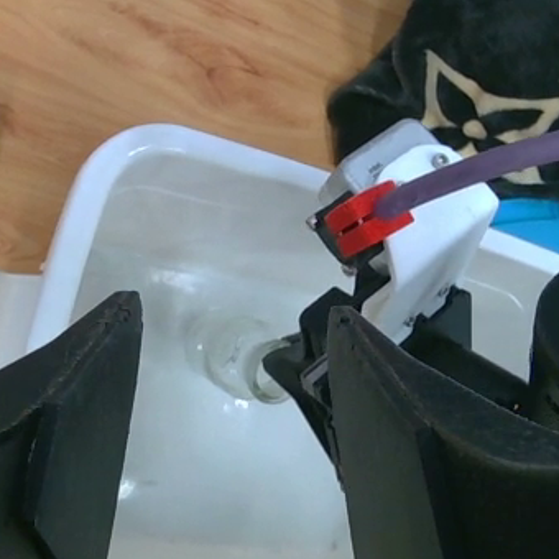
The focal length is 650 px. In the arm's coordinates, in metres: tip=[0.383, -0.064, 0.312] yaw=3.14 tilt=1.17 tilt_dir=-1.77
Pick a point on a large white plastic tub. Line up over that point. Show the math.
Large white plastic tub: at (186, 217)
Where the gripper would land: (42, 367)
Gap right in the picture ≈ 0.060 m
Gap up in the picture ≈ 0.084 m
Picture right, in the arm's axes = (cos(yaw), sin(yaw)) = (cos(3.14), sin(3.14)) = (-1.000, 0.002)
Picture up, in the arm's axes = (-sin(yaw), cos(yaw)) = (-0.002, -1.000)
Move = gap right * picture right + gap up * picture up = 0.060 * (-1.000, 0.002) + 0.084 * (-0.002, -1.000) = (-0.060, -0.084) m
Goal = tip + move = (0.383, -0.064) + (-0.060, -0.084) = (0.323, -0.148) m
Length of the move = sqrt((-0.060)^2 + (-0.084)^2) = 0.103 m
Lined up already (within 0.02 m)? 0.103 >= 0.02, so no
